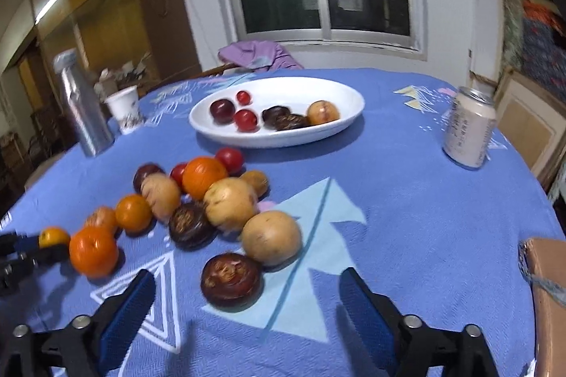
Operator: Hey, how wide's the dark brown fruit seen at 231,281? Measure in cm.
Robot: 4.0 cm
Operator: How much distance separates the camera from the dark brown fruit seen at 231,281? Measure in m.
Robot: 0.153 m
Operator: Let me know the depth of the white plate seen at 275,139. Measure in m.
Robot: 0.254 m
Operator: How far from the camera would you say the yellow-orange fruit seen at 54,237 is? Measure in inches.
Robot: 7.0 in
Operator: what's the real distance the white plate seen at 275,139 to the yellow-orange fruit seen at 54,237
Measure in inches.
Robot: 9.8 in
